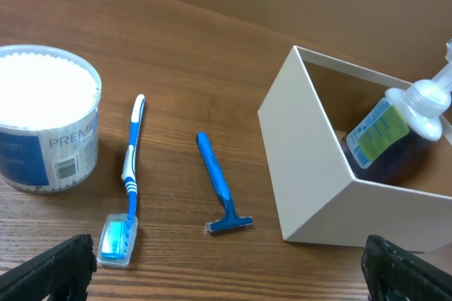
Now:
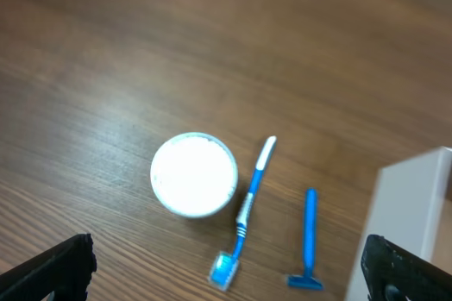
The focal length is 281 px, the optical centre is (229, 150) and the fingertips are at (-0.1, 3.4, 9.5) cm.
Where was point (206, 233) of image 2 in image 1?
[81, 206]
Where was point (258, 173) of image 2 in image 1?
[134, 125]
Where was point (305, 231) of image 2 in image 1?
[209, 166]
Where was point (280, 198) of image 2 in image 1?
[169, 150]
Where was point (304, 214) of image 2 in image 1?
[201, 151]
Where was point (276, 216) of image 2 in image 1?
[170, 167]
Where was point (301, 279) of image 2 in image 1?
[225, 219]
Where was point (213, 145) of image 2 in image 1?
[66, 62]
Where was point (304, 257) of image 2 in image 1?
[219, 194]
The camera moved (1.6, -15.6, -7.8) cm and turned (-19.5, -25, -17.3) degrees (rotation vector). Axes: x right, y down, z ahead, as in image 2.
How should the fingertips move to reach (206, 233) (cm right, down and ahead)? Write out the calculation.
Same point in image 1: (81, 206)
Lens distortion: small
With the camera's turn undone = (81, 206) rotated by (19.5, 25, 17.3) degrees = (219, 84)
Disparity in y = 84 - 233 = -149 px
Pixels from centre = 84 - 150 = -66 px
Depth = (focal length × move down - pixels from centre × move ahead) / disparity = (281 × (-15.6) - (-66) × (-7.8)) / (-149) = (-4383.6 - 514.8) / (-149) = -4898.4 / (-149) = 32.9 cm
Right of the camera = (x - centre x) × depth / focal length = (206 - 229) × 32.9 / 281 = -2.7 cm
Down from the camera = (y - centre y) × depth / focal length = (233 - 150) × 32.9 / 281 = 9.7 cm
From the fingertips = (right, down, depth) - fingertips = (-2.7, 9.7, 32.9) - (-0.1, 3.4, 9.5) = (-2.6, 6.3, 23.4) cm
Would closing now pinch that exact spot? no
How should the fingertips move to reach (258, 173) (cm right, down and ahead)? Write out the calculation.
Same point in image 1: (134, 125)
Lens distortion: small
With the camera's turn undone = (134, 125) rotated by (19.5, 25, 17.3) degrees = (284, 14)
Disparity in y = 14 - 173 = -159 px
Pixels from centre = 14 - 150 = -136 px
Depth = (focal length × move down - pixels from centre × move ahead) / disparity = (281 × (-15.6) - (-136) × (-7.8)) / (-159) = (-4383.6 - 1060.8) / (-159) = -5444.4 / (-159) = 34.2 cm
Right of the camera = (x - centre x) × depth / focal length = (258 - 229) × 34.2 / 281 = 3.5 cm
Down from the camera = (y - centre y) × depth / focal length = (173 - 150) × 34.2 / 281 = 2.8 cm
From the fingertips = (right, down, depth) - fingertips = (3.5, 2.8, 34.2) - (-0.1, 3.4, 9.5) = (3.6, -0.6, 24.7) cm
Would closing now pinch that exact spot? no
